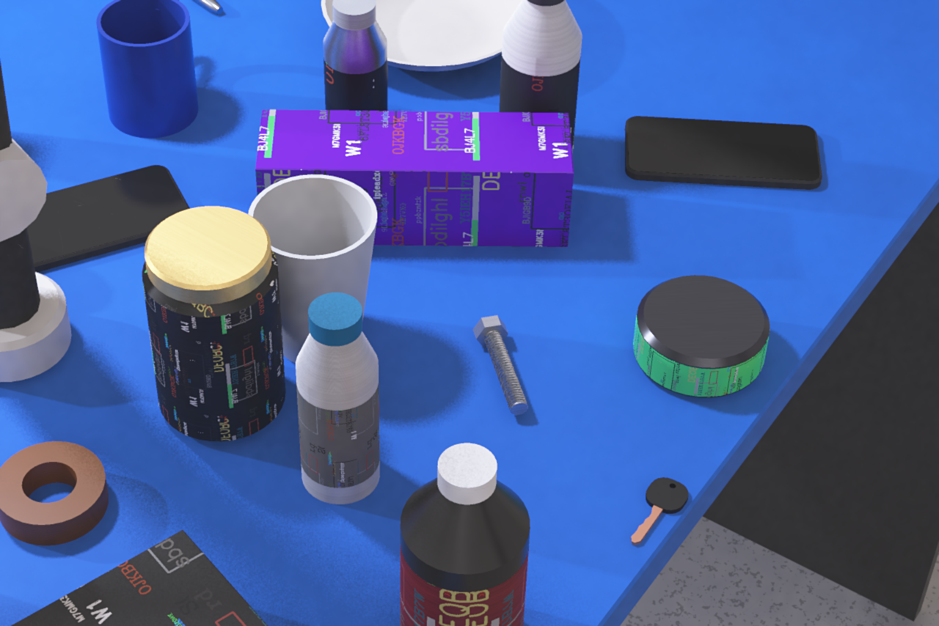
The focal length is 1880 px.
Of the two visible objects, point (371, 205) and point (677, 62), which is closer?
point (371, 205)

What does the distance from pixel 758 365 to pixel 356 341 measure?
0.937 feet

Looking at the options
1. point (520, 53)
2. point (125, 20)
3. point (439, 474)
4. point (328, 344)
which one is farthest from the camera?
point (125, 20)

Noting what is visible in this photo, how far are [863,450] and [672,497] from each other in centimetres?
99.1

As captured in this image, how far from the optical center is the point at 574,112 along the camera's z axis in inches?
52.13

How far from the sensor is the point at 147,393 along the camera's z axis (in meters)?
1.182

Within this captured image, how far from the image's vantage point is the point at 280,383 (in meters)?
1.153

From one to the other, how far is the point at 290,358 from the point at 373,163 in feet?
0.473

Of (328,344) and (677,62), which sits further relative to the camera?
(677,62)

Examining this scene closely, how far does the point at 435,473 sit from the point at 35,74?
499 millimetres

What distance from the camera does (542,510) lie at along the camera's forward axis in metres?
1.121

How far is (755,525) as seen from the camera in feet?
7.367

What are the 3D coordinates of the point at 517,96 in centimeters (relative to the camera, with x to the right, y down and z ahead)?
(3.3, -15.0, 129.9)

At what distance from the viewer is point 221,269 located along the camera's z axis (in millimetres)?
1073

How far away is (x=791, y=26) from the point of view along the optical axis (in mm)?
1488

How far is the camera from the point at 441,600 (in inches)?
38.32

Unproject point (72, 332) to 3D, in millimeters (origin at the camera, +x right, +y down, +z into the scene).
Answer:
(-258, 13, 1220)
